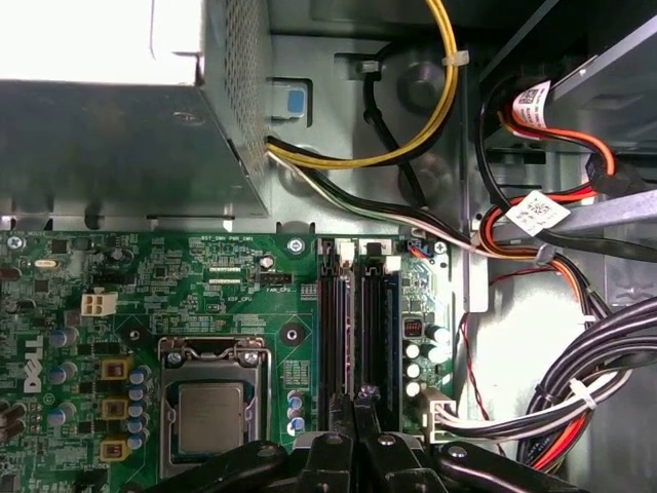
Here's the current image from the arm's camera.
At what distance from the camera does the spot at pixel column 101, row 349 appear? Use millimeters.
192 millimeters or so.
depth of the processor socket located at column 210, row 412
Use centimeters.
Roughly 18.9 centimeters from the viewpoint.
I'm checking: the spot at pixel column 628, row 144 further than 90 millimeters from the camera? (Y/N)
Y.
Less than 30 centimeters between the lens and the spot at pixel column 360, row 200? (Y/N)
Y.
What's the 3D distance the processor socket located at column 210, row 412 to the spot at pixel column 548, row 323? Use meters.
Straight line: 0.186 meters.
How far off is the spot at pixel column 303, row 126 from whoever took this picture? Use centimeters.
It's about 21.7 centimeters away.
